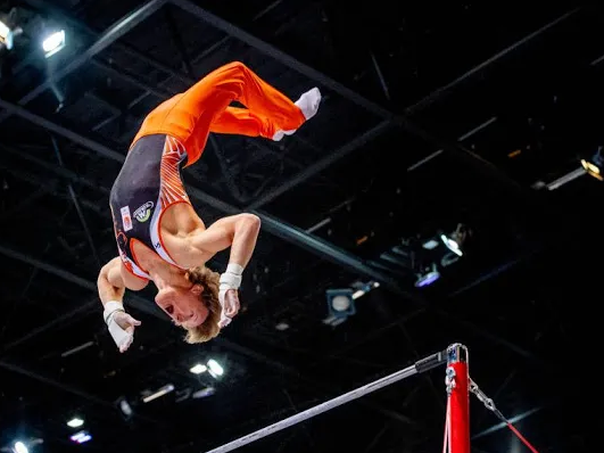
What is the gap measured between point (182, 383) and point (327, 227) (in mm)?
3346

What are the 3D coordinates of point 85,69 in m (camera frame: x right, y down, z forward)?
(-1.75, -1.26, 10.29)

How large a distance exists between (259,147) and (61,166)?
67.6 inches

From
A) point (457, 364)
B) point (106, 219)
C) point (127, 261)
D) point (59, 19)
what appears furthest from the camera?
point (106, 219)

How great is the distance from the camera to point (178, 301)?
671 centimetres

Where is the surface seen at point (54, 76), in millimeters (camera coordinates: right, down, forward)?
(-1955, -1180, 10042)

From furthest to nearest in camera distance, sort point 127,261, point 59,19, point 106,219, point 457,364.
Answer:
point 106,219, point 59,19, point 127,261, point 457,364

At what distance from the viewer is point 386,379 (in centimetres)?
613

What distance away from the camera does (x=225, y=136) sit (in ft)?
36.7

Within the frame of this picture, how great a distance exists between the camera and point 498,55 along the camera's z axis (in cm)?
982

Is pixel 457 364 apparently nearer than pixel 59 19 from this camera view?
Yes

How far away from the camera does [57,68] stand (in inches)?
395

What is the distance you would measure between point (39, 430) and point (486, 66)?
301 inches

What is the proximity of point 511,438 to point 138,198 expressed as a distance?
8135 mm

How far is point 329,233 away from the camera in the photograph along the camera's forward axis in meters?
11.7

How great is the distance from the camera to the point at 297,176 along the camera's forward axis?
10939 mm

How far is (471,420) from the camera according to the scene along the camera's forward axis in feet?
44.5

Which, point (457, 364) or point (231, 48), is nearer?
point (457, 364)

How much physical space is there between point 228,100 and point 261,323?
5.88 metres

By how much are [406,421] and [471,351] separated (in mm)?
1246

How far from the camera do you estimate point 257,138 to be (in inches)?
436

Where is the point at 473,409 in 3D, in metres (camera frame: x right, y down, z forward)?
(1.85, 1.97, 13.62)

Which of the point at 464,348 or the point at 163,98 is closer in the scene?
the point at 464,348
